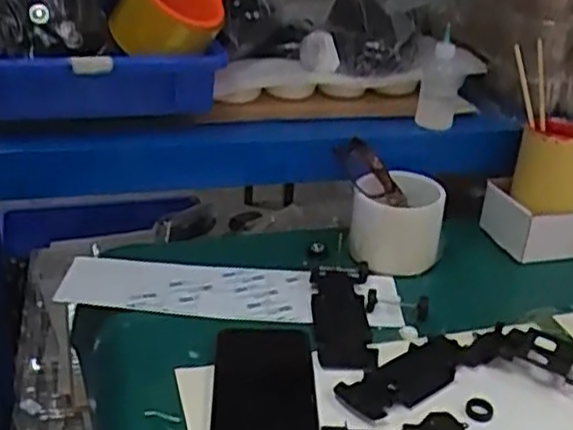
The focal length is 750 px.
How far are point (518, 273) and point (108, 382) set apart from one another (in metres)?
0.413

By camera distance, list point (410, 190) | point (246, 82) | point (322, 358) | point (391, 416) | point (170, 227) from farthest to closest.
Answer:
point (170, 227) > point (246, 82) > point (410, 190) > point (322, 358) > point (391, 416)

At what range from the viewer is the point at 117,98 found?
27.17 inches

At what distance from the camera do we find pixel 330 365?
1.893 ft

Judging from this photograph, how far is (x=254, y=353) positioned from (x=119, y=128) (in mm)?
257

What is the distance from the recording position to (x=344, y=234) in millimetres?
707

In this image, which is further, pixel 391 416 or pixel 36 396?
pixel 36 396

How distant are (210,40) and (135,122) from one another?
0.106 m

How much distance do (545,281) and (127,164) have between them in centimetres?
43.4

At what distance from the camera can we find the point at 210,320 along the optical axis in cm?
62.6

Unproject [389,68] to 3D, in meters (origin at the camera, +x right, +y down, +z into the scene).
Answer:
(0.111, -0.158, 0.803)

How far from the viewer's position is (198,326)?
0.619 meters

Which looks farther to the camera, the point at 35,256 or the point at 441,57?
the point at 35,256

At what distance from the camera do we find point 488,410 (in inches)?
21.44

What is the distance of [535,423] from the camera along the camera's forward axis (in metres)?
0.542

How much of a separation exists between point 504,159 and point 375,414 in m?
0.365

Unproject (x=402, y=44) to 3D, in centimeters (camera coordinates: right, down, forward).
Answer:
(12.6, -18.5, 80.7)

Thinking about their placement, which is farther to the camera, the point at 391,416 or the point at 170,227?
the point at 170,227

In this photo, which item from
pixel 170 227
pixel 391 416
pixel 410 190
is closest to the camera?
pixel 391 416

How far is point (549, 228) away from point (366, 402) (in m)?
0.301

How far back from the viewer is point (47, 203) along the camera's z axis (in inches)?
63.67

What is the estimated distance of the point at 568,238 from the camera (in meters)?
0.743

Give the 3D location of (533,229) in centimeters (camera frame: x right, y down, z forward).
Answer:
(24.3, 1.4, 72.6)
